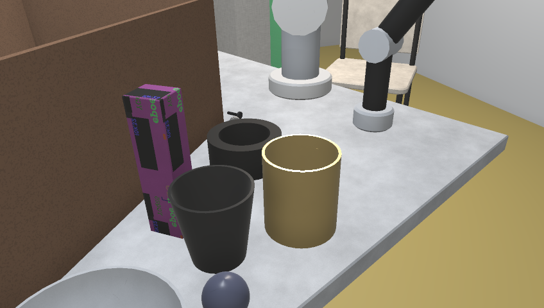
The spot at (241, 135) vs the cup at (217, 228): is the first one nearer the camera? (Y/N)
N

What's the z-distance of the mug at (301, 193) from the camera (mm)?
399

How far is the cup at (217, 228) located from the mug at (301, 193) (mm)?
91

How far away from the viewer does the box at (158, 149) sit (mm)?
399

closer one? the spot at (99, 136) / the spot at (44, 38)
spot at (99, 136)

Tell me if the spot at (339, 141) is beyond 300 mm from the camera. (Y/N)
Y

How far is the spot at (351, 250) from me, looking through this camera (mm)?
430

